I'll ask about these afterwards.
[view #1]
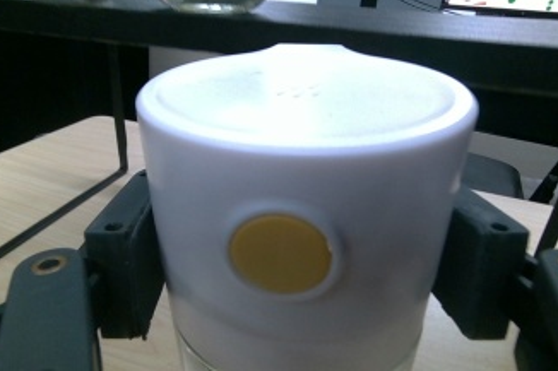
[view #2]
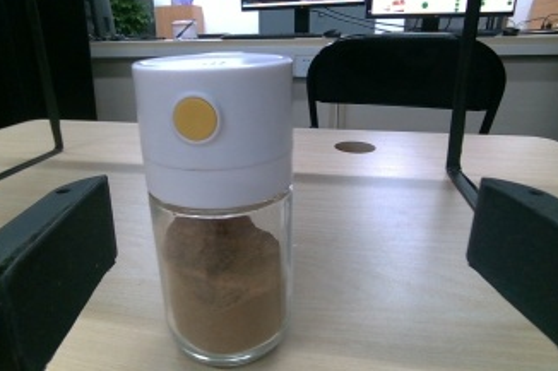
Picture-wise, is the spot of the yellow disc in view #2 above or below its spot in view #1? Above.
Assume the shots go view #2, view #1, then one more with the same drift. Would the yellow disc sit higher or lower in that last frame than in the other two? Lower.
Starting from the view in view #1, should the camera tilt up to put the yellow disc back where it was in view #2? No.
